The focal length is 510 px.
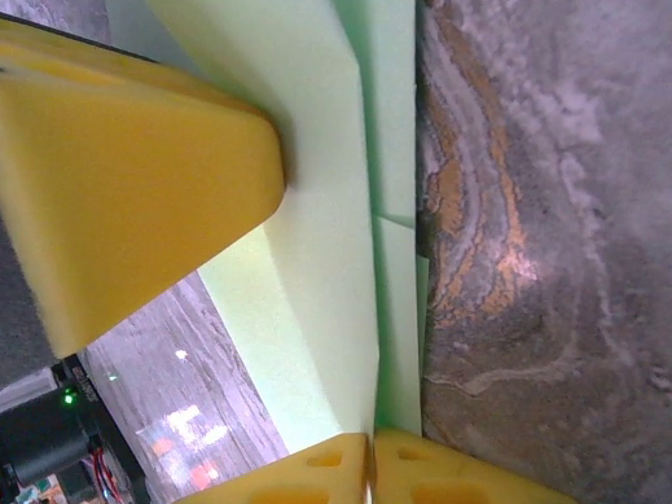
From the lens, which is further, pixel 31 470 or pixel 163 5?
pixel 31 470

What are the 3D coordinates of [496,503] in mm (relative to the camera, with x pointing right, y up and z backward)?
(21, -33, -64)

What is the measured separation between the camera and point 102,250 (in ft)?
0.218

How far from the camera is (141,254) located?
7.0 centimetres

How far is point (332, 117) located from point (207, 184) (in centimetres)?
2.0

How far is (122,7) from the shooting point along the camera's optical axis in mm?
122

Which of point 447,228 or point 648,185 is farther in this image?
point 447,228

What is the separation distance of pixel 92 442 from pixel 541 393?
435mm

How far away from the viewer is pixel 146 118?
0.216 ft

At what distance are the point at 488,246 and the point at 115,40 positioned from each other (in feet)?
0.379

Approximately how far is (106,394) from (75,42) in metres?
0.326

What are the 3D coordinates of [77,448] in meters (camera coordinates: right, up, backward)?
(-0.204, -0.156, -0.406)

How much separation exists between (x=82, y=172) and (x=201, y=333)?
0.335 feet

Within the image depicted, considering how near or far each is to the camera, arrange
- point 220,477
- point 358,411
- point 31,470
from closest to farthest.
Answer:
point 358,411 → point 220,477 → point 31,470

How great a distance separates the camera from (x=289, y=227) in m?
0.090

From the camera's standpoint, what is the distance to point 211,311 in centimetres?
14.5

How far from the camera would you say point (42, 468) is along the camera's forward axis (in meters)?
0.393

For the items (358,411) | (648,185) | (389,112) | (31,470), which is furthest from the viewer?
(31,470)

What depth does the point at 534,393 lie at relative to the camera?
6.2 centimetres

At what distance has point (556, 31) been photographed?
0.155 ft

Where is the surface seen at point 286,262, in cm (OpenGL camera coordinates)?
(-0.9, -0.2, -9.5)

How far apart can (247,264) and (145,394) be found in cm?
18.1

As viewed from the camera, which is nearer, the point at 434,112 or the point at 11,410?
the point at 434,112
